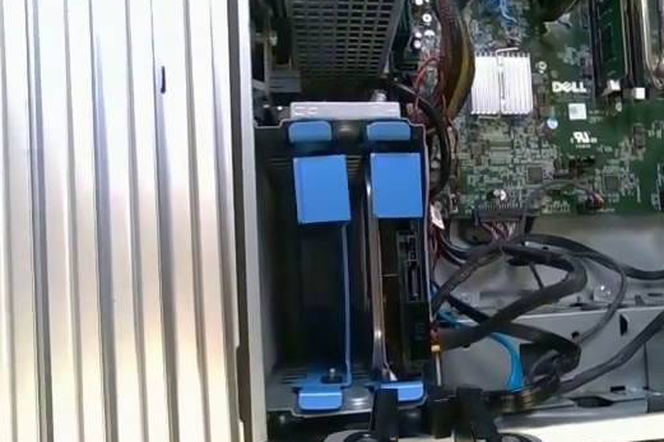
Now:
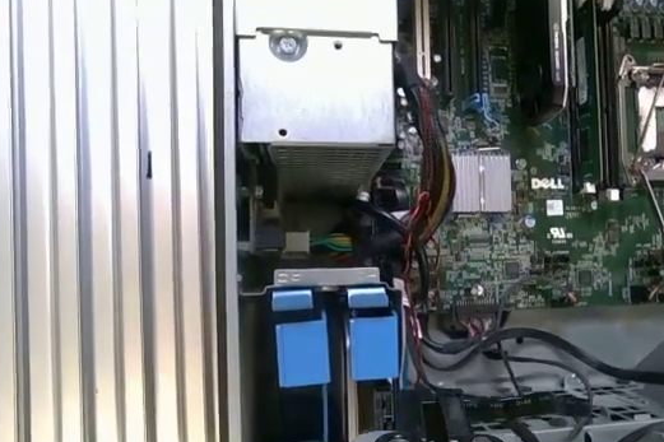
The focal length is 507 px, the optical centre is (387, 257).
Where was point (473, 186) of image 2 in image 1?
[492, 87]
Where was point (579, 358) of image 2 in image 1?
[608, 266]
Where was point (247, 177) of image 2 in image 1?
[262, 26]
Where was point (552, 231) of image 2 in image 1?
[575, 135]
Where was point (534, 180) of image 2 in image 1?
[555, 83]
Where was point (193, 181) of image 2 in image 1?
[207, 92]
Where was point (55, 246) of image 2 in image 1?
[71, 156]
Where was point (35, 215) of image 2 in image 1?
[51, 126]
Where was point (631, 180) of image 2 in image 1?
[656, 83]
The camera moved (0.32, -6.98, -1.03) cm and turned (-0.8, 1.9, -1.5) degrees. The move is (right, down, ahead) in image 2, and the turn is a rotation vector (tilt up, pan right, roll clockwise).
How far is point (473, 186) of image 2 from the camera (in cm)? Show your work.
In image 1: (492, 87)
Lens distortion: small
Corrected for the turn = (492, 87) rotated by (0.8, -1.9, 1.5) degrees = (480, 83)
Shift in y = 83 - 186 = -103 px
Pixels from centre = 83 - 257 = -174 px
Depth = (focal length * move down - pixels from centre * move ahead) / shift = (507 * (-6.98) - (-174) * (-1.03)) / (-103) = (-3538.86 - 179.22) / (-103) = -3718.08 / (-103) = 36.1 cm
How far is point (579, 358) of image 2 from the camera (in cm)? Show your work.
In image 1: (608, 266)
Lens distortion: small
Corrected for the turn = (608, 266) rotated by (0.8, -1.9, 1.5) degrees = (588, 264)
Shift in y = 264 - 358 = -94 px
Pixels from centre = 264 - 257 = 7 px
Depth = (focal length * move down - pixels from centre * move ahead) / shift = (507 * (-6.98) - 7 * (-1.03)) / (-94) = (-3538.86 - (-7.21)) / (-94) = -3531.65 / (-94) = 37.6 cm
